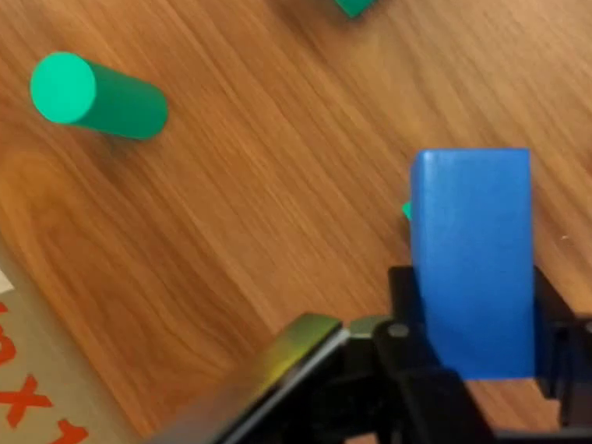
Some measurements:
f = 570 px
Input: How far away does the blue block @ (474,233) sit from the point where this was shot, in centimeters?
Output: ~15.0 cm
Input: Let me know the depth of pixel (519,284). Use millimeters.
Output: ~147 mm
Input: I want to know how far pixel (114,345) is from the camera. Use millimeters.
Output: ~322 mm
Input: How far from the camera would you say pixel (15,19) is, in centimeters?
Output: ~34.2 cm
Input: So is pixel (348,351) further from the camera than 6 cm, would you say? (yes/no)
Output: Yes
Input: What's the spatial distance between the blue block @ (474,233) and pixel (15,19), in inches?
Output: ~11.8 in
